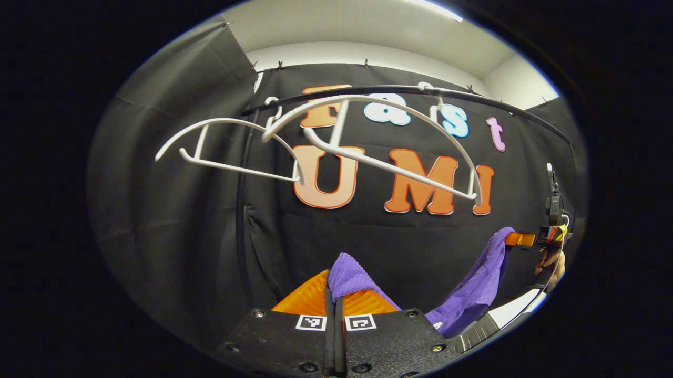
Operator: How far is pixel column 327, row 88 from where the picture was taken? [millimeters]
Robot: 757 mm
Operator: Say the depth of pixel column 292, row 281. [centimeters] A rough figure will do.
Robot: 76 cm
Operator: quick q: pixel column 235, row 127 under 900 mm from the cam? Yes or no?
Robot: yes
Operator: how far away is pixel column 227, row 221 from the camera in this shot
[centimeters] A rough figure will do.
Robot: 57 cm
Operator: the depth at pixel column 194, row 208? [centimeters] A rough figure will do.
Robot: 41 cm
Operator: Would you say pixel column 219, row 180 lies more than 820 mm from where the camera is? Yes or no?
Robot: no
